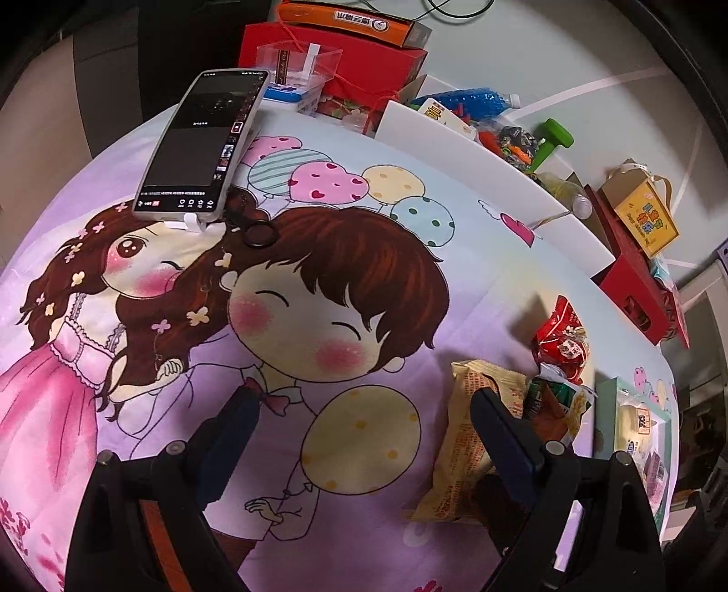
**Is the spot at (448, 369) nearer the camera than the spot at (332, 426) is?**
No

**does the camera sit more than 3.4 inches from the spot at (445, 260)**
Yes

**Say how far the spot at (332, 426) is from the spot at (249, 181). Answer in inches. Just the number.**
7.4

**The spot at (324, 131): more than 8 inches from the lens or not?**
Yes

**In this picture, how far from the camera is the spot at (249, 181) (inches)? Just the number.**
7.6

